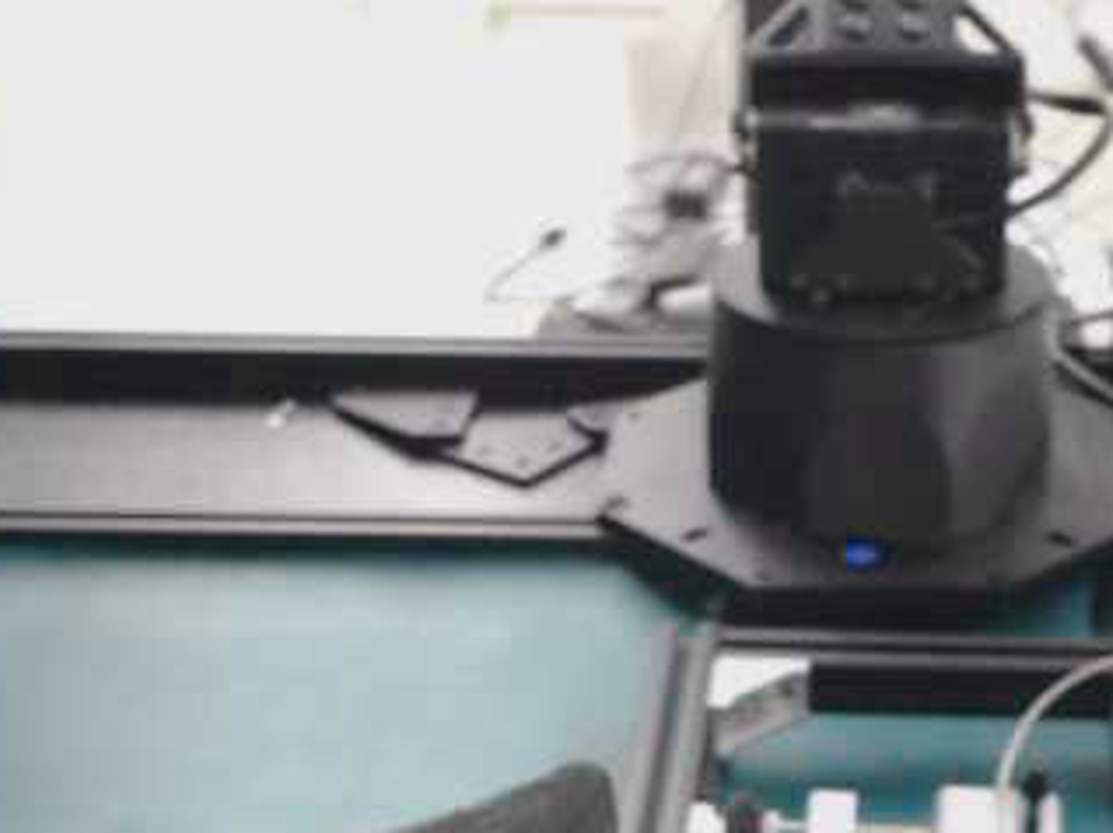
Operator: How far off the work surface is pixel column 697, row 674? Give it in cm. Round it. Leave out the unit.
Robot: 3
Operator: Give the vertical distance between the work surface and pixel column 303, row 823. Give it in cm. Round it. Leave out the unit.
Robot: 0
